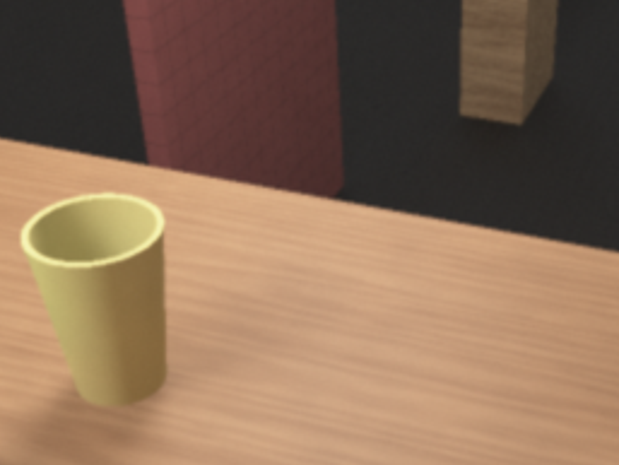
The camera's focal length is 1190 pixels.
Operator: is the surface at (x=220, y=259) further away than 100 centimetres from cam
Robot: No.
Operator: is the cup at (x=104, y=295) further away than 100 centimetres from cam
Robot: No.
Operator: is the surface at (x=157, y=369) further away than 30 centimetres from cam
Robot: Yes.
